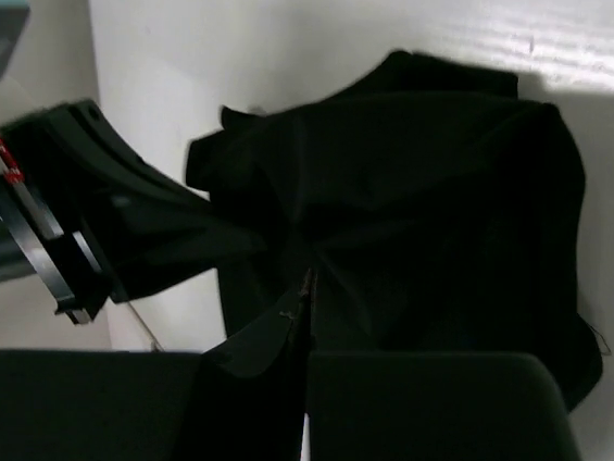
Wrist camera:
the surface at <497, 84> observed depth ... 16.5 cm
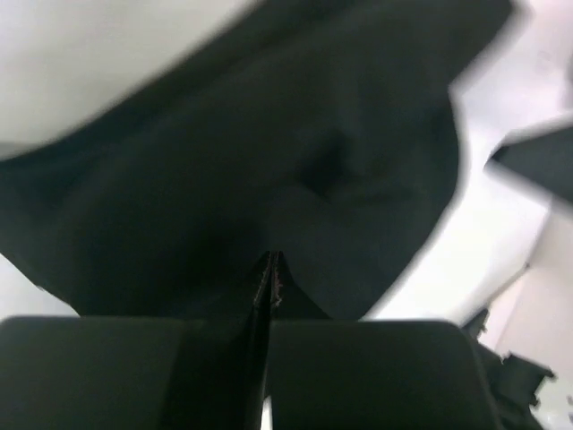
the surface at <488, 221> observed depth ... 45.5 cm
